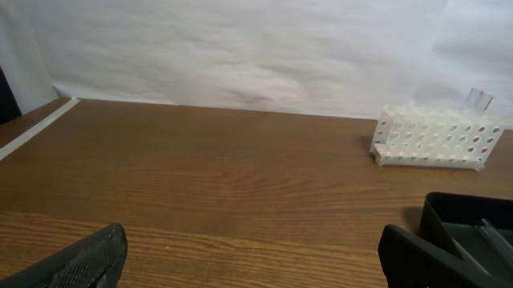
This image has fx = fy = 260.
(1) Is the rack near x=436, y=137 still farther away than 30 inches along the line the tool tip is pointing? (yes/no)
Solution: no
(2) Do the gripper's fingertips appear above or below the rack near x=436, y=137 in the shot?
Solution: below
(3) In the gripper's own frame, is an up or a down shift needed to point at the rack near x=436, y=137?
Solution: down
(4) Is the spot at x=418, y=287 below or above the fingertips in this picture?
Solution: below
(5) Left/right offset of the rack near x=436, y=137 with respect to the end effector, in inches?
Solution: right by 11.1 inches
